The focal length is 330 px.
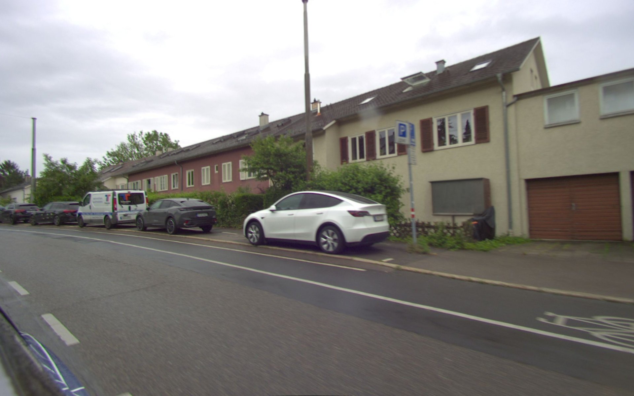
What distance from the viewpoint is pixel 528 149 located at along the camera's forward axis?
40.3 ft

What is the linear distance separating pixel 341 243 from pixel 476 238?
4.81 metres

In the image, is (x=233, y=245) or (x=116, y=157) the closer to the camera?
(x=233, y=245)

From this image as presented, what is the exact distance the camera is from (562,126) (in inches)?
457

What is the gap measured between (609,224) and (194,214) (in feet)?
48.8

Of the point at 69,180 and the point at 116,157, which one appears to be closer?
the point at 69,180

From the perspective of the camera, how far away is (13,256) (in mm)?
9059

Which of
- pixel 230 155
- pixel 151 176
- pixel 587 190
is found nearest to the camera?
pixel 587 190

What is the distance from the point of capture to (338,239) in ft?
26.6

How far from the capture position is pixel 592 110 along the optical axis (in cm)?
1107

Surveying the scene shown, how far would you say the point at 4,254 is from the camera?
946cm

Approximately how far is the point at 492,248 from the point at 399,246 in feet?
8.16

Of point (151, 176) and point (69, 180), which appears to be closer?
point (69, 180)

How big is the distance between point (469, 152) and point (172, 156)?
2876 cm

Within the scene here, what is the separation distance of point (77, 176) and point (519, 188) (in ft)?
105

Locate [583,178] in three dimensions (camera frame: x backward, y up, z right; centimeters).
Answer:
(-1137, 62, 936)

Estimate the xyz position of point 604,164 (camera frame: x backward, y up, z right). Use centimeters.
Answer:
(-1085, 103, 962)

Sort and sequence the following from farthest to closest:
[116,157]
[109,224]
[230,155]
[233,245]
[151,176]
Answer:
[116,157]
[151,176]
[230,155]
[109,224]
[233,245]

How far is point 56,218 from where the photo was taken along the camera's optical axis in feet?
65.8

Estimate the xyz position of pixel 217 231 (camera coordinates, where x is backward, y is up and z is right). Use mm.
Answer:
(-14170, -1453, -4092)

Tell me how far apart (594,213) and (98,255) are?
51.2 feet

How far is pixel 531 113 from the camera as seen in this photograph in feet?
40.2

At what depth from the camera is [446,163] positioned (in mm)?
14276
